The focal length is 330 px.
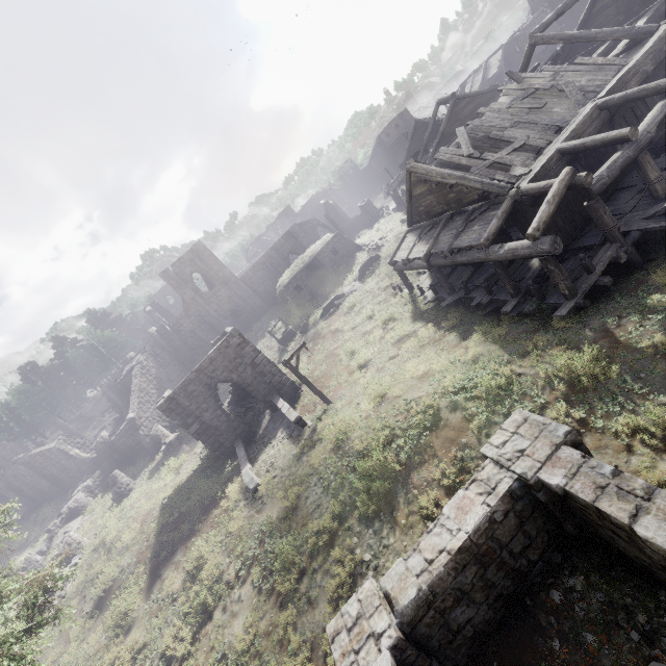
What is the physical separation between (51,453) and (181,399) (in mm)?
24252

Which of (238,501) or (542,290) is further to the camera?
(238,501)

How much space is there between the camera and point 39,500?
35.5 meters

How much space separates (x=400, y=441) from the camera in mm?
10992

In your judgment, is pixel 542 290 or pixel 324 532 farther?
pixel 542 290

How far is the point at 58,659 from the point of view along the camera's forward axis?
14477 mm

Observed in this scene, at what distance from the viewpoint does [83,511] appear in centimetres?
2633

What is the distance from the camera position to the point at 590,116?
41.7 ft

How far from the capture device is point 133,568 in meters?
15.6

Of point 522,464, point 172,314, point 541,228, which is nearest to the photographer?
point 522,464

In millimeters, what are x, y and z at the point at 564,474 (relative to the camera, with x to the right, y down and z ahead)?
(3938, 2398, 5664)

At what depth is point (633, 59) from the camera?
13.2 meters

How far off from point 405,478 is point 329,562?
10.9ft

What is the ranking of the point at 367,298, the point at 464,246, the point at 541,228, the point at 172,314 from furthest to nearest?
the point at 172,314 → the point at 367,298 → the point at 464,246 → the point at 541,228

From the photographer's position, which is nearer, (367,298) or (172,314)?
(367,298)

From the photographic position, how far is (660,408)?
24.6ft

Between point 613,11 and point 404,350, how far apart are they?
20974mm

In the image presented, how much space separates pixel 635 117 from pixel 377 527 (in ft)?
59.3

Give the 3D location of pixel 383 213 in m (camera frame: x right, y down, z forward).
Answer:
(6.81, -16.07, 44.91)

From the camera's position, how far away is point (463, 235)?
1470 cm

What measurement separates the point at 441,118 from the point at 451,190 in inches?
1084

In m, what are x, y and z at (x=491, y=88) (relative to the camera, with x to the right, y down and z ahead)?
(12.54, -19.28, 26.31)

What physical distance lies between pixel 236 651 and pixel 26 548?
30.0 metres
